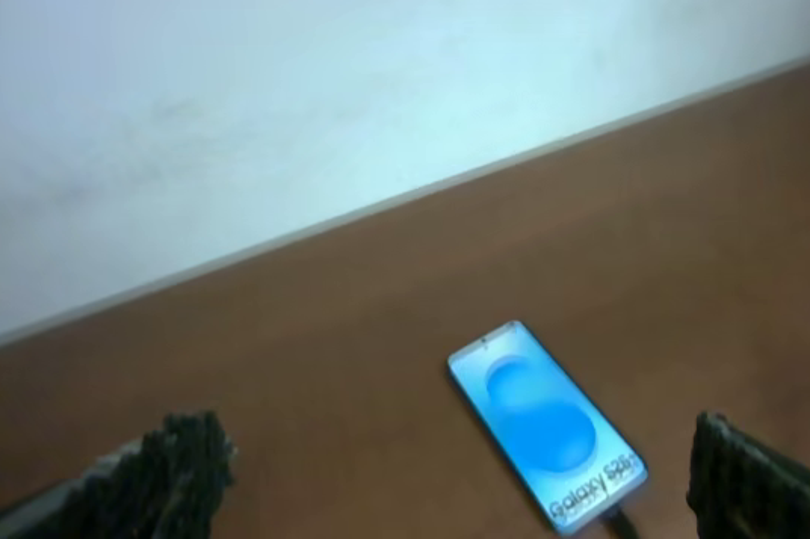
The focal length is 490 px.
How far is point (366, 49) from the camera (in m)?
0.476
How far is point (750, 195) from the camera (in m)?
0.515
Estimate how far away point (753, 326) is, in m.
0.399
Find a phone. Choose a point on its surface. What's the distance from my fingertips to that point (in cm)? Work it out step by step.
Where the fingertips would meet: pixel (463, 441), depth ≈ 9.5 cm
Phone: pixel (579, 468), depth ≈ 32.7 cm
Forward = object depth − fingertip depth = 32.7 − 9.5 = 23.2 cm
Right of the fingertips ≈ 7.6 cm
Down from the fingertips ≈ 10.1 cm
Distance = √(forward² + right² + down²) = √(23.2² + 7.6² + 10.1²) = 26.4 cm
